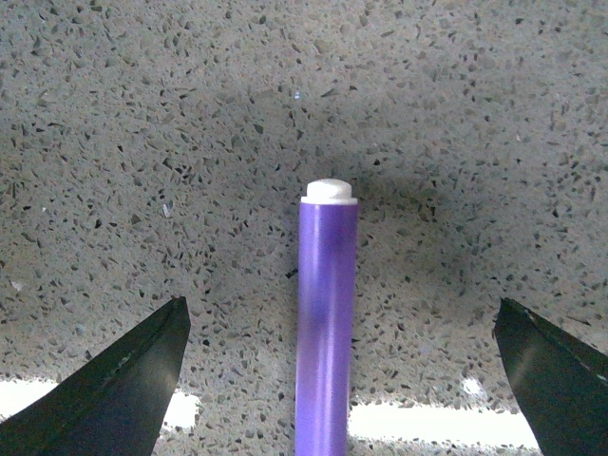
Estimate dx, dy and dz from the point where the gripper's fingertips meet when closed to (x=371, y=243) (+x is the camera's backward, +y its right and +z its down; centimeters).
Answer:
(-0.9, 1.1, -1.8)

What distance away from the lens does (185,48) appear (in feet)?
0.347

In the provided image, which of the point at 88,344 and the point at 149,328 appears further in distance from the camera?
the point at 88,344

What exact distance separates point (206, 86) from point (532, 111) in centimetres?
9.3

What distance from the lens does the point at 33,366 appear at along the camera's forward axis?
0.115 metres

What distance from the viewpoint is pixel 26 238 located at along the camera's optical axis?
111 mm

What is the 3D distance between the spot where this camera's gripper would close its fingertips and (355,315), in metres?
0.013

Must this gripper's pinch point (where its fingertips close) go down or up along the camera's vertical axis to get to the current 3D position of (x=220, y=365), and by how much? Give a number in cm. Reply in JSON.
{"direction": "down", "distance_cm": 1.9}

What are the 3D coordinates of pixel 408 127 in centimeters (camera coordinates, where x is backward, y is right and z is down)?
(-10.7, 3.0, -3.0)

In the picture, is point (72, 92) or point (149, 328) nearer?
point (149, 328)

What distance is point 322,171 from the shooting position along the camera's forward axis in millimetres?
108

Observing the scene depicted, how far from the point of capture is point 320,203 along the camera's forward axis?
0.099 metres

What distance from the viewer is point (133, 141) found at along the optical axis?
10.8 cm

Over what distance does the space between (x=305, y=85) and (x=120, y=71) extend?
0.053 meters

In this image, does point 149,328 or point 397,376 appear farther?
point 397,376

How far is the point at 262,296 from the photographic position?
4.44 inches

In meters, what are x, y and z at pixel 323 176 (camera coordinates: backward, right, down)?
(-0.109, 0.006, -0.016)

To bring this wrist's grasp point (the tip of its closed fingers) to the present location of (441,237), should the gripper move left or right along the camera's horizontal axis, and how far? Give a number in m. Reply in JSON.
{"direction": "right", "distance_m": 0.031}

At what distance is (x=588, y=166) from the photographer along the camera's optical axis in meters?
0.108

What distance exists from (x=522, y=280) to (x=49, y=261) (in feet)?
0.461

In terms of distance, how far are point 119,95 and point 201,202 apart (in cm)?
3.8

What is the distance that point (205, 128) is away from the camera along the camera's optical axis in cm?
10.8

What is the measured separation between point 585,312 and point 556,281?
13 millimetres

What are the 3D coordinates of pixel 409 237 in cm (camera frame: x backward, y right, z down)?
(-11.0, 3.1, 0.1)
